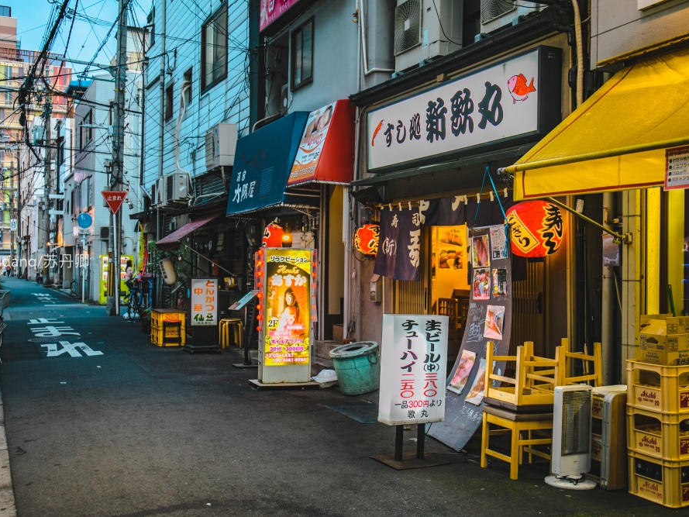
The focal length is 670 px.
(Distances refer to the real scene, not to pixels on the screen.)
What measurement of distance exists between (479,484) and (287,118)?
10046 mm

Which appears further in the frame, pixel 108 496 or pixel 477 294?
pixel 477 294

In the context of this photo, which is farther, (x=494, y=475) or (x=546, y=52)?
(x=546, y=52)

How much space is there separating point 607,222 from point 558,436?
8.45 ft

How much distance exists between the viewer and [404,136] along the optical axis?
11.5 metres

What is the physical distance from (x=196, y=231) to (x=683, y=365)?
1619 centimetres

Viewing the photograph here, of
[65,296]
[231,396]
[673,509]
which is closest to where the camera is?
[673,509]

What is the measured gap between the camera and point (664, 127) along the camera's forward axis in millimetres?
5885

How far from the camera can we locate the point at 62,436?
8.22 metres

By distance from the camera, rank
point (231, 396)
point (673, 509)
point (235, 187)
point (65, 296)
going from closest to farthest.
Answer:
point (673, 509) → point (231, 396) → point (235, 187) → point (65, 296)

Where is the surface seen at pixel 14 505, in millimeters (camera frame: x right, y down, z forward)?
(-2933, 2196, 5895)

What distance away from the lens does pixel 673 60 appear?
6898 mm

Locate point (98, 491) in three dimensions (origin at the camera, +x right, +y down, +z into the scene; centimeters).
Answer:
(-230, 219, 623)

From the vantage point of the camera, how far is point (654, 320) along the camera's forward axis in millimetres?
6317

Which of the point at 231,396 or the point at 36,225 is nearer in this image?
the point at 231,396

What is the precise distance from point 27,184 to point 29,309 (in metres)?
50.9

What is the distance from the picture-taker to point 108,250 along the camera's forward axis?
36.7m

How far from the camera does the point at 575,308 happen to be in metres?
8.21

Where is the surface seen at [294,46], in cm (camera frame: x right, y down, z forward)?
(-124, -523, 1645)

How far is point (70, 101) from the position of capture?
4853cm

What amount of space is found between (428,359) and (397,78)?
6.00 metres

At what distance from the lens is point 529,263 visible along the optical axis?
9108 mm

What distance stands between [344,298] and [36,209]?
72532 mm
